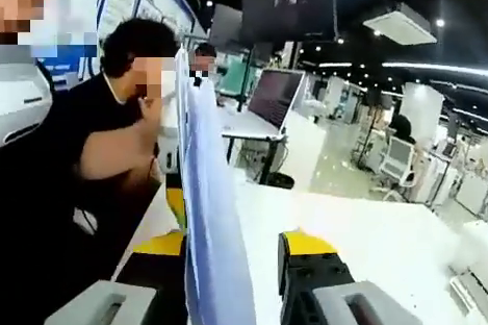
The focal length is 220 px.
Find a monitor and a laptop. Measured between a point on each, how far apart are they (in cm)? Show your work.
Monitor: pixel (278, 85), depth ≈ 85.4 cm
Laptop: pixel (261, 121), depth ≈ 89.4 cm
Gap across the image ≈ 15.5 cm
Depth gap = 89.4 − 85.4 = 4.0 cm
Total distance = √(gap across the image² + depth gap²) = √(15.5² + 4.0²) = 16.0 cm
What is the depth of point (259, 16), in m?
0.88
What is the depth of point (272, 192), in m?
0.67
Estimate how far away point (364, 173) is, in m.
3.65
